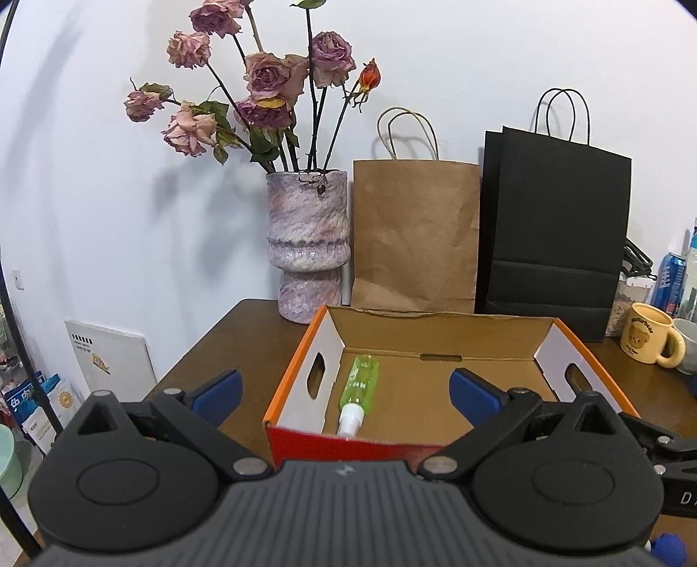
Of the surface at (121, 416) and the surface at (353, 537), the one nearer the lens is the surface at (353, 537).
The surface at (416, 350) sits 0.433 meters from the camera.
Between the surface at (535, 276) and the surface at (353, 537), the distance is 0.496 meters.
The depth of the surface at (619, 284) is 0.424 meters.
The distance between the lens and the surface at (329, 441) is 0.211 meters.
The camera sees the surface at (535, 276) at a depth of 0.440 meters.
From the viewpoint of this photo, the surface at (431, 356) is 0.432 meters away.
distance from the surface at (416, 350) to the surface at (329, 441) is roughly 0.248 meters
